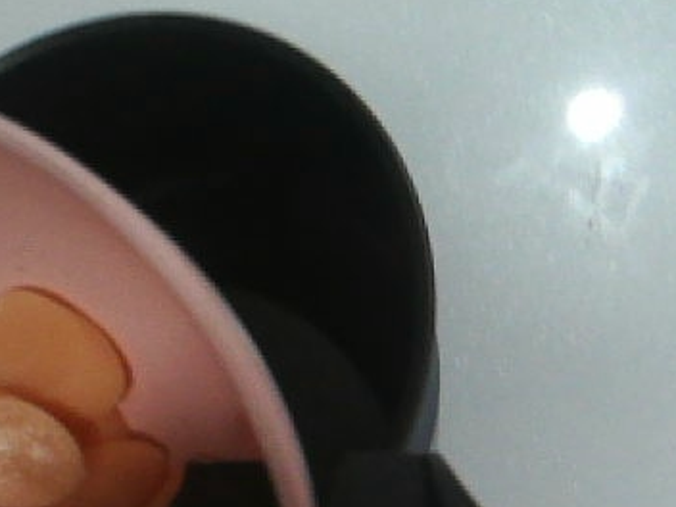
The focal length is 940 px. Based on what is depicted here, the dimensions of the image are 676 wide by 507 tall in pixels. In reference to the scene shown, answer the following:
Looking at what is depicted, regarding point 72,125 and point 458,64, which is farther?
point 458,64

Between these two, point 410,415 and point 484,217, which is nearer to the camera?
point 410,415

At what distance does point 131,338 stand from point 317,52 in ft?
0.750

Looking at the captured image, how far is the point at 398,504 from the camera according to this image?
101mm

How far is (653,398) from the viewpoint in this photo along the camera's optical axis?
292 millimetres

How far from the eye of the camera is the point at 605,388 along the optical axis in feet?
0.968

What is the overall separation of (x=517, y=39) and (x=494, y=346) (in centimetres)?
11.4

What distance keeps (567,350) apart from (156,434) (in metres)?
0.182

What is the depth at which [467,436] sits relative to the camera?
0.297 meters

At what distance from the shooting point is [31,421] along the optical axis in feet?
0.494

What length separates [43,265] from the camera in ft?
0.478

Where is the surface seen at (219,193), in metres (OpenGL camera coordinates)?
(-0.042, 0.022, -0.338)

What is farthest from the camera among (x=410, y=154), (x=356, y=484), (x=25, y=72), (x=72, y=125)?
(x=410, y=154)

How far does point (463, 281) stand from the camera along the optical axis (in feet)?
1.033

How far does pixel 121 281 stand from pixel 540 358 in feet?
0.619

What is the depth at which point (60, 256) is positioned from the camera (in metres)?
0.143

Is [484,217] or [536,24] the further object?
[536,24]

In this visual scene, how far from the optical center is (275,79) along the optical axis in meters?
0.282

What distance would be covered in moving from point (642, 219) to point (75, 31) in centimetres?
18.9

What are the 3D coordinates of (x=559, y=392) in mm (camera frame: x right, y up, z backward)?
(69, -43, -297)

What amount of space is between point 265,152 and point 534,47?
0.341 ft

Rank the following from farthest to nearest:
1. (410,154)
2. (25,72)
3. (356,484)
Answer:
(410,154)
(25,72)
(356,484)

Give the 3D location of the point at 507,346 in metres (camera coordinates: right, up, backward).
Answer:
(0.054, -0.030, -0.305)
